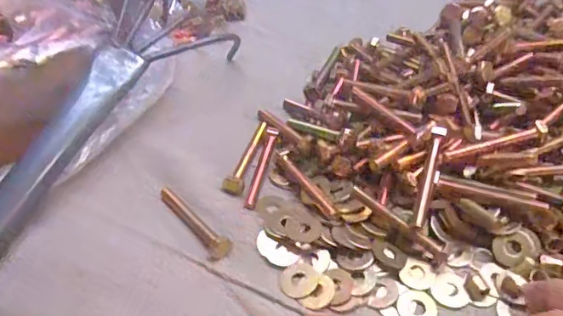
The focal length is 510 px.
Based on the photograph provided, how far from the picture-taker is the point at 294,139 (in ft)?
1.16

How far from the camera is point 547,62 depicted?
347 mm

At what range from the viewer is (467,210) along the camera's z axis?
11.83 inches

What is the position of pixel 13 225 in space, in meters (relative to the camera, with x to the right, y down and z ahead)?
(-0.159, 0.040, 0.303)

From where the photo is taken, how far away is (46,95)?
1.134ft

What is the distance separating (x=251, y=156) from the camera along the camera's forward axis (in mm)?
349

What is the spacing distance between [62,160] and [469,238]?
254 mm

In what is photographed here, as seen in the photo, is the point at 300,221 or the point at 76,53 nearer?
the point at 300,221

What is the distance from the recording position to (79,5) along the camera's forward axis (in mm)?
354

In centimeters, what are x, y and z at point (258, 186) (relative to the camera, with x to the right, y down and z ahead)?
(-1.5, 1.9, 33.5)

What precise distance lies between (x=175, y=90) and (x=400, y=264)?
0.724 feet

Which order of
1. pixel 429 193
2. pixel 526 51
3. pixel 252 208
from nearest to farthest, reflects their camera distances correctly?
pixel 429 193 < pixel 252 208 < pixel 526 51

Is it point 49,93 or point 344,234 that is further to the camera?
point 49,93

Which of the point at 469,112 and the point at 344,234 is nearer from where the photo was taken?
the point at 344,234

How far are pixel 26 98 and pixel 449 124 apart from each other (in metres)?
0.28

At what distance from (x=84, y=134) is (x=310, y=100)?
163 mm

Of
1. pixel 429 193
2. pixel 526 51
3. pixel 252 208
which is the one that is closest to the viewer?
pixel 429 193

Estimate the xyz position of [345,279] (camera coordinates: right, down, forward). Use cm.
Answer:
(3.6, 6.7, 28.4)

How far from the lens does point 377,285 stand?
11.08 inches

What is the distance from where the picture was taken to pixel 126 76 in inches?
13.59

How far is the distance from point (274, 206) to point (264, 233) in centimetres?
2.3

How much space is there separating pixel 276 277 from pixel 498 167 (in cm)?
14.7

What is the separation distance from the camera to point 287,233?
11.88 inches
